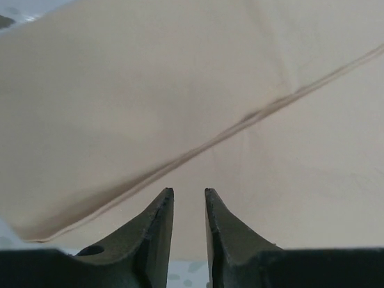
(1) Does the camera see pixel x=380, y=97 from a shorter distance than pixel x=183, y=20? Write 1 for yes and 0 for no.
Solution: 0
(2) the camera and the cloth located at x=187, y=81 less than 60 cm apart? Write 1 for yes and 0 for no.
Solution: 1
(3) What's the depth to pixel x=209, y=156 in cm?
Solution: Close to 27.7 cm.
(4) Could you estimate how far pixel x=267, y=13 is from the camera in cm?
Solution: It's roughly 25.5 cm from the lens.
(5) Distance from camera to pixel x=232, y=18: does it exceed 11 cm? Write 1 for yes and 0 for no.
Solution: 1
